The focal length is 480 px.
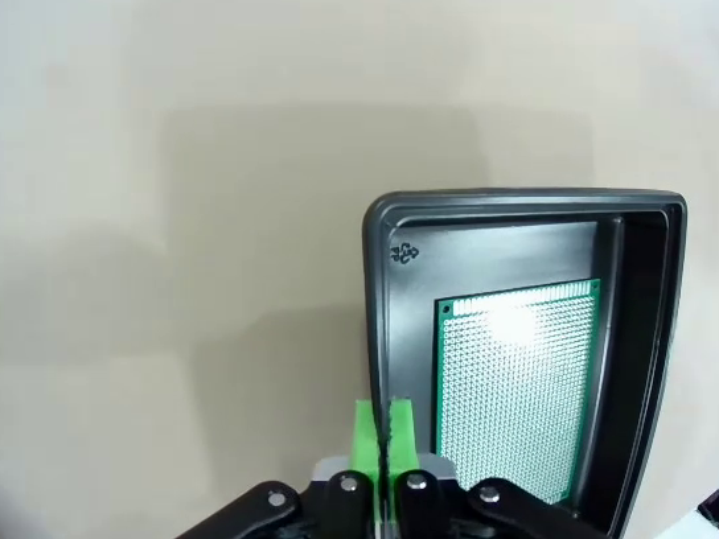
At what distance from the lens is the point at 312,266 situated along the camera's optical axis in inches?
7.96

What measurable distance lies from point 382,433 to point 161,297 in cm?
11.0

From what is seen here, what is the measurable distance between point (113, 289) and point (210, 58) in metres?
0.10

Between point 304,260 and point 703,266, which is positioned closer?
point 304,260

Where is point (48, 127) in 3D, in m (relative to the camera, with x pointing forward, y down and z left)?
(0.156, -0.057, 0.125)

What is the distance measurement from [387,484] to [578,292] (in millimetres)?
105

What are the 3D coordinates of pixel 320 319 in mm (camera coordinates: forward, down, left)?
(207, 22, 17)

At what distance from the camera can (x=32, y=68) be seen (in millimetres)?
148

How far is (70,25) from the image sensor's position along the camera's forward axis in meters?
0.15

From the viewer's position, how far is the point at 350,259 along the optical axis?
0.21 meters

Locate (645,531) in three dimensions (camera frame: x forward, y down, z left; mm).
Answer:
(346, 251, -271)

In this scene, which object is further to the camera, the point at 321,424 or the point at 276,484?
the point at 321,424

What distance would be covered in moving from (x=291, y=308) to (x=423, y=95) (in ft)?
0.37

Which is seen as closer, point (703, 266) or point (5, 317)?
point (5, 317)

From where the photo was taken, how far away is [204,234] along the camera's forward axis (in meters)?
0.18

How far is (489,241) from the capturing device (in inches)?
6.18

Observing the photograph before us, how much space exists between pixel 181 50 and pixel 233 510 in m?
0.17

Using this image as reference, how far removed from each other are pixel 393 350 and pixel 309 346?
2.41 inches

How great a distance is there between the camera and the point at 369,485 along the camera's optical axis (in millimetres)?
106

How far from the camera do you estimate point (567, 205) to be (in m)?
0.13

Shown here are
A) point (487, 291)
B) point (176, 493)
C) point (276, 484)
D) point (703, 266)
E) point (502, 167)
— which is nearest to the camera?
point (276, 484)

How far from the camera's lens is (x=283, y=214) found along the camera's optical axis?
0.638 feet

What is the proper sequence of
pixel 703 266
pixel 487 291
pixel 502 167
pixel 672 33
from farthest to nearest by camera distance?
1. pixel 703 266
2. pixel 672 33
3. pixel 502 167
4. pixel 487 291
